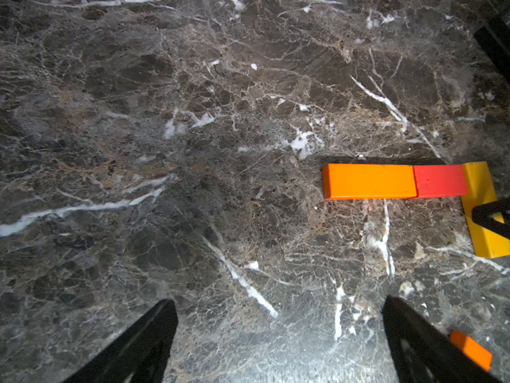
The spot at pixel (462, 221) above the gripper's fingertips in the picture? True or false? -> True
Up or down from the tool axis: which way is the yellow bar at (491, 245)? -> down
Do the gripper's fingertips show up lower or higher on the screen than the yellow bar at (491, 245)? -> Lower
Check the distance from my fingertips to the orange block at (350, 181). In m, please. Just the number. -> 0.129
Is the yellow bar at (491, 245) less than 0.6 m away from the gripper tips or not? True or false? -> True
